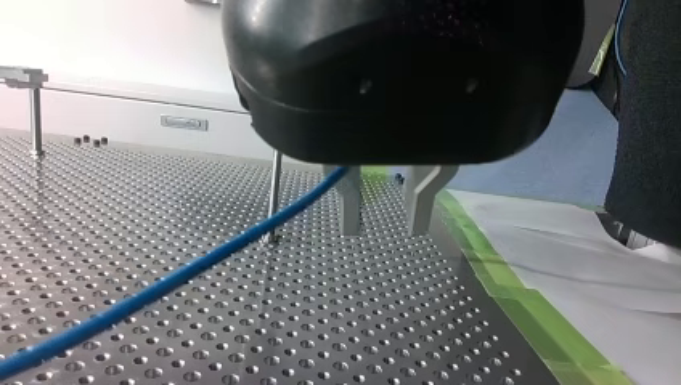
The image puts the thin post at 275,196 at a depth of 458mm.
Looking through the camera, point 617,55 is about 1183mm away.
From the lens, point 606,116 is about 1169mm away.
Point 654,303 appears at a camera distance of 459mm.
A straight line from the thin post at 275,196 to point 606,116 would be 1010mm long.
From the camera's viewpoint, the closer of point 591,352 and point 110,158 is point 591,352.
